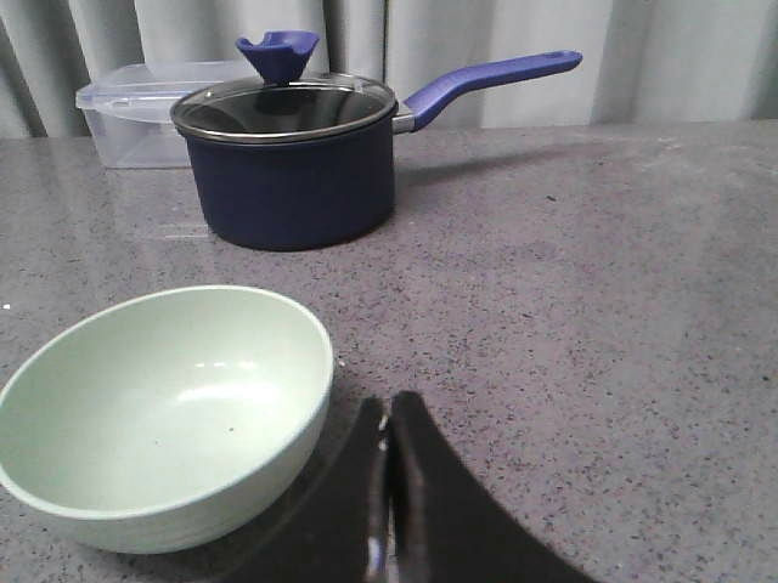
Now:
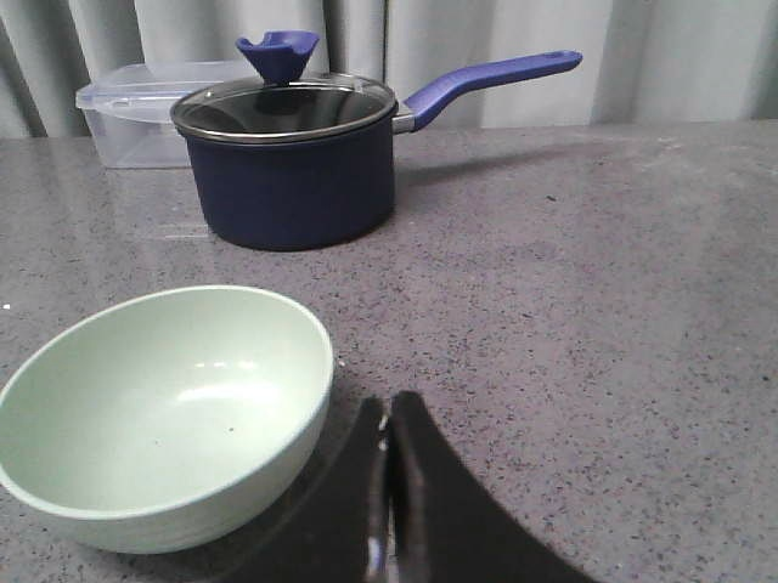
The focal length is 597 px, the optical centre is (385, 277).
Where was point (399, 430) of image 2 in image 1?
on the gripper
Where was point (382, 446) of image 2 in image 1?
on the gripper
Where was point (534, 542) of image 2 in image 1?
on the gripper
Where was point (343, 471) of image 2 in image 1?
on the gripper
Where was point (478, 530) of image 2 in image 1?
on the gripper
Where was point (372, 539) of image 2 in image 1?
on the gripper
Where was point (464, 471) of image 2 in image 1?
on the gripper
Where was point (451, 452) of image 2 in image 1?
on the gripper
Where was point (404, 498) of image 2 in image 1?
on the gripper
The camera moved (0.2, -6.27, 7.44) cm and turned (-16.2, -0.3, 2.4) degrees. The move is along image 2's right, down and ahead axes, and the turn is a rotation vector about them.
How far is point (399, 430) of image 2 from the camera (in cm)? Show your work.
Same point in image 1: it moves with the camera, so can't triangulate
Depth by eye ~ 9.7 cm
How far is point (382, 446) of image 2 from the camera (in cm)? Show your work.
Same point in image 1: it moves with the camera, so can't triangulate
Depth by eye ~ 9.2 cm
